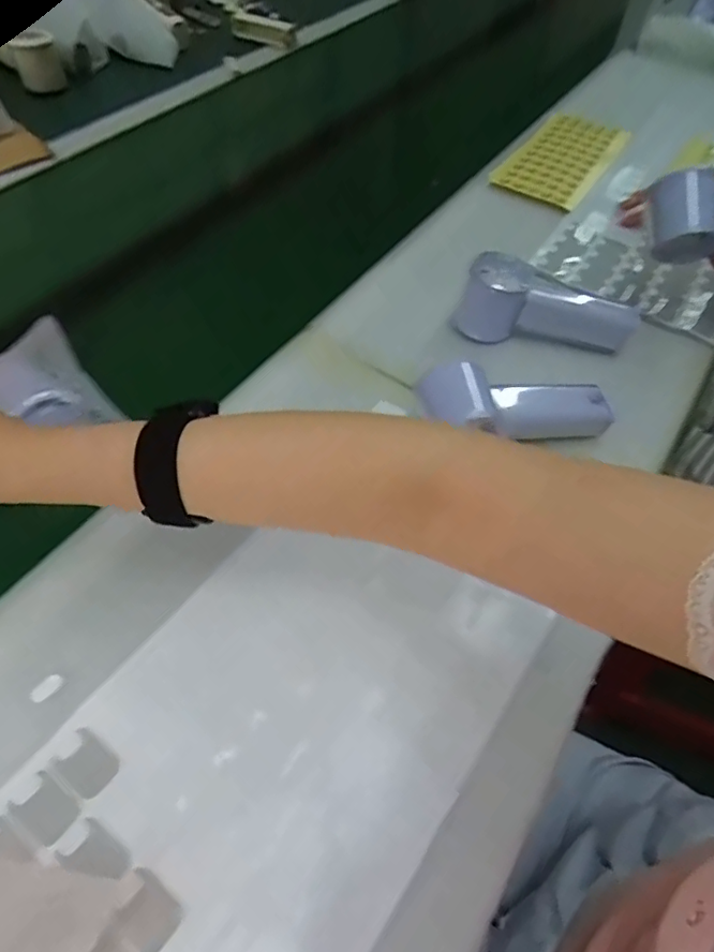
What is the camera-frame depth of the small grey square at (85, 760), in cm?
32.3
